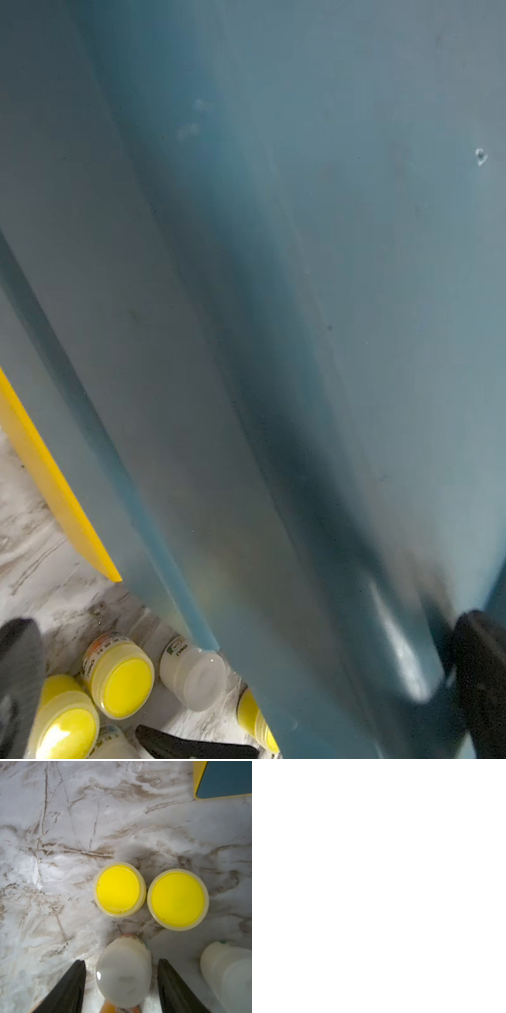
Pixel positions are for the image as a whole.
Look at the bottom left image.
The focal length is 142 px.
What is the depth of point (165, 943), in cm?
11.1
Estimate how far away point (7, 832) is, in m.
0.16
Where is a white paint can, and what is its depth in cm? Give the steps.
Location: (125, 972)
Edges: (96, 972), (152, 972)
Apparent span = 152 − 96 = 56 px
Real span ≈ 3.4 cm
Distance = focal length × real span ÷ apparent span = 142 × 3.4 ÷ 56 = 8.6 cm
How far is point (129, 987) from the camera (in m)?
0.08
